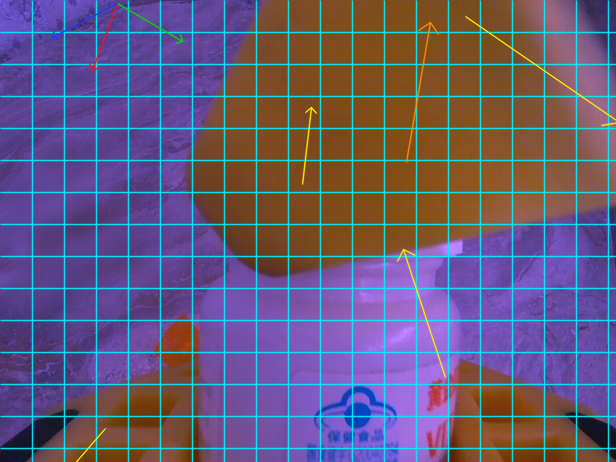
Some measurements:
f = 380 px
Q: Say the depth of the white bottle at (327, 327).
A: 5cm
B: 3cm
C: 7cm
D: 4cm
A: A
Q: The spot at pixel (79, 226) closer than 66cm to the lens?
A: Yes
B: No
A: A
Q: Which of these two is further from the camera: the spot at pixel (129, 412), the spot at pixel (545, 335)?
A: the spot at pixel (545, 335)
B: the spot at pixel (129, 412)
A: A
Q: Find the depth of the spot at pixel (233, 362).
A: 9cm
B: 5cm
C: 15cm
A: B
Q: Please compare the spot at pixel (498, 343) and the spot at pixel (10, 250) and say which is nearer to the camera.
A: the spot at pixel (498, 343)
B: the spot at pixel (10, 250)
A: B
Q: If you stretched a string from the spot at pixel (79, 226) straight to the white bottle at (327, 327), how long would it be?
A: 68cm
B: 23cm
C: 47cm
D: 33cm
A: D
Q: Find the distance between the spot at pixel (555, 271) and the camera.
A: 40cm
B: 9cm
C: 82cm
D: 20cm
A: A
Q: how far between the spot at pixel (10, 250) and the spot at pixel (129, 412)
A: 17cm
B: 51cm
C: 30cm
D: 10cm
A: C
